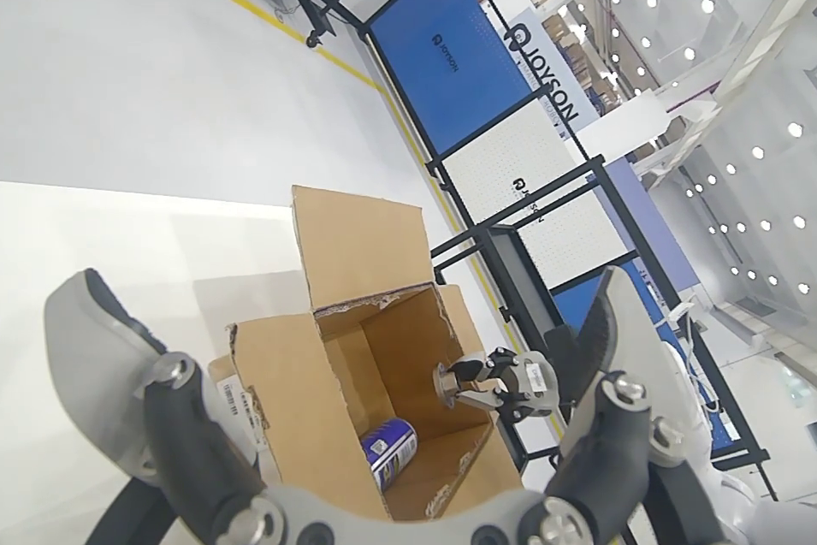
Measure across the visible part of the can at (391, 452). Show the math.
Actual span ~ 5.9 cm
Edges: (376, 429), (402, 468)
Span in pixels = sqrt((402 - 376)**2 + (468 - 429)**2) = 47 px
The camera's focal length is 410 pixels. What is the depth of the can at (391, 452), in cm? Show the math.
Distance from the camera = focal length * actual span / span in pixels = 410 * 5.9 / 47 = 51.5 cm
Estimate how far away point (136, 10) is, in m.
1.534
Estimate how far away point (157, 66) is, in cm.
150.5
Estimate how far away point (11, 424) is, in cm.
27.7
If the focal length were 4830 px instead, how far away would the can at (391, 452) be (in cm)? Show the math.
Distance from the camera = focal length * actual span / span in pixels = 4830 * 5.9 / 47 = 606.3 cm
